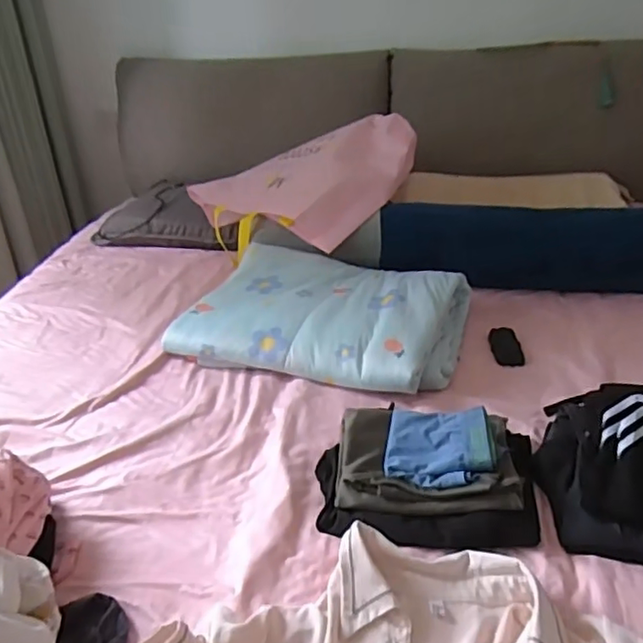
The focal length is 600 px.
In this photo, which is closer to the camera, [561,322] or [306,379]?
[306,379]

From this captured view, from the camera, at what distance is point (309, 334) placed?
3.507 ft

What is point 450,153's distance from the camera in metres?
1.872

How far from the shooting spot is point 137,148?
1.973 meters

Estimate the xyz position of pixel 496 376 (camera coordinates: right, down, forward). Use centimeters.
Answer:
(31.4, 9.8, 106.6)

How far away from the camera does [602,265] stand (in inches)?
51.57

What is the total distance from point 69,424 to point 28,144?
1.297m

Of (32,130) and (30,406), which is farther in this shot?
(32,130)

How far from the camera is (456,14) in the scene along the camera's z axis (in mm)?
2057

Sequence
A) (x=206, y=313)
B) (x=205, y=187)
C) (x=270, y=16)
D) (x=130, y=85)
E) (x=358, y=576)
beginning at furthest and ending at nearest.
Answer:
(x=270, y=16)
(x=130, y=85)
(x=205, y=187)
(x=206, y=313)
(x=358, y=576)

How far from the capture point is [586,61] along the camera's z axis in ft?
5.482

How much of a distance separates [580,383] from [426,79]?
116.9 centimetres

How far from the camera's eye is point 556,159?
1.782m

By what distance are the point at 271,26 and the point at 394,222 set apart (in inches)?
46.23

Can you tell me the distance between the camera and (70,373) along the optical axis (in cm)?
115.1

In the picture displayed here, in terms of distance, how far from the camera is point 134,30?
205.8cm

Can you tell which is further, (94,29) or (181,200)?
(94,29)

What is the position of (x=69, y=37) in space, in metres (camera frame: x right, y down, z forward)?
(-0.851, -0.957, 2.007)

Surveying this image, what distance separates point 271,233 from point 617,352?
74.9cm

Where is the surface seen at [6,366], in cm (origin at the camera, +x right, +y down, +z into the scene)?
(-62.1, 8.8, 117.2)

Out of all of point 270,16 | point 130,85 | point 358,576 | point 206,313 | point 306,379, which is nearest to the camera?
point 358,576

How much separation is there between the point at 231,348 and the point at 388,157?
0.628 meters

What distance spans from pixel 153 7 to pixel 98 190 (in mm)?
682
